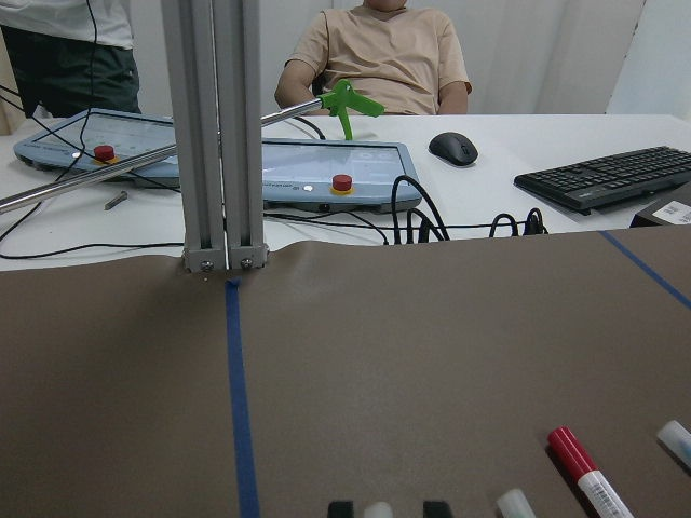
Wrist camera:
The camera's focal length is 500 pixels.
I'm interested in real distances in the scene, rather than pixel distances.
The estimated distance from the spot at (454, 71) to the spot at (298, 214) is 106 cm.
How much farther the spot at (668, 131) is than the spot at (298, 214) from the camera: 49 cm.
The straight-line distance between the spot at (668, 131) and the spot at (634, 448) is 119 cm.
Comparing how far the spot at (13, 215) and the spot at (17, 441) are from the camera, the nearer is the spot at (17, 441).
In camera coordinates, the spot at (634, 448) has a depth of 32 cm.
Measured in 3D, the distance from the spot at (17, 441) to the spot at (13, 215) is 51 cm.
